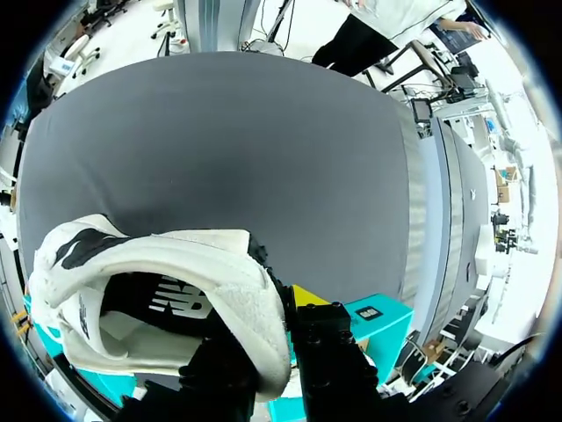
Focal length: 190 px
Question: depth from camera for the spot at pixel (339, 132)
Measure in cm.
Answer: That's 41.0 cm.

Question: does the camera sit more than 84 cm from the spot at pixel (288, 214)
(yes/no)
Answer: No

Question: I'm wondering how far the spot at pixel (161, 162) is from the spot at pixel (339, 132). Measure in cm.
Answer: Roughly 41.1 cm.

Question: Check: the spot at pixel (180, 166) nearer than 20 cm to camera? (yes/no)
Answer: No

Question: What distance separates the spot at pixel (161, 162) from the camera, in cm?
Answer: 30.7 cm, roughly.

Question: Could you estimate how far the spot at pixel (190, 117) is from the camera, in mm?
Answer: Roughly 318 mm from the viewpoint.

